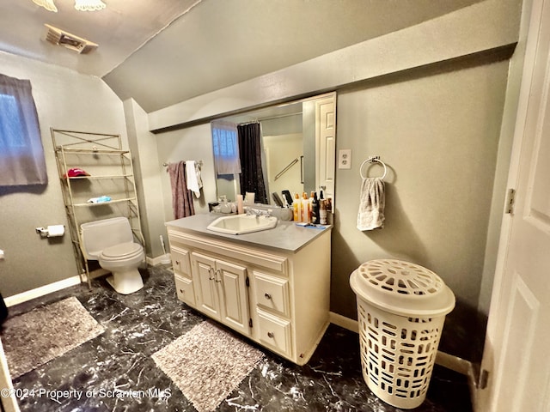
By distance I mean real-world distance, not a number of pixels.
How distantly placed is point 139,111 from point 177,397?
2.84 meters

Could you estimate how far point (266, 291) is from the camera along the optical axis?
1.33 m

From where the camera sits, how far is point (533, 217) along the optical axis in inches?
27.9

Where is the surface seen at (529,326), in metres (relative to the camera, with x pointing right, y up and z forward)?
(0.77, -0.37, 0.66)

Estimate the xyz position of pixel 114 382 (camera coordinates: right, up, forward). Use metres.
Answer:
(-0.99, -1.09, 1.33)

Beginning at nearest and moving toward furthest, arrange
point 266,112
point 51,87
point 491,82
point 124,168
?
1. point 491,82
2. point 266,112
3. point 51,87
4. point 124,168

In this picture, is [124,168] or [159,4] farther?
[124,168]

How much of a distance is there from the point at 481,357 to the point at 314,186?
4.44ft

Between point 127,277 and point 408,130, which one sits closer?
point 408,130

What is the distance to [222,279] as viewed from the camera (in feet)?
5.07

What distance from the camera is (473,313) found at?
1257mm

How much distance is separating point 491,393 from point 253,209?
176 cm

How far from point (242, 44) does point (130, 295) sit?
8.32ft

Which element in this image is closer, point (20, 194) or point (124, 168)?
point (20, 194)

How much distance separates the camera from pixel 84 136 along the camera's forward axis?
2.46 m

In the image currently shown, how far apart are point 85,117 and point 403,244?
11.1ft

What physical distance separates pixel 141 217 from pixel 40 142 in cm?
121

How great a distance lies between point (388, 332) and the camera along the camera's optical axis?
1.09 metres

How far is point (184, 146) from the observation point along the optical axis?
254cm

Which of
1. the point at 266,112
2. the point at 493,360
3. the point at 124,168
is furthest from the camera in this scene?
the point at 124,168

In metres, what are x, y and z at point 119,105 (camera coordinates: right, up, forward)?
(-1.92, 1.25, 2.67)

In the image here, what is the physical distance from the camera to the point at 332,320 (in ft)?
5.81

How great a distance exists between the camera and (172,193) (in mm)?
2676
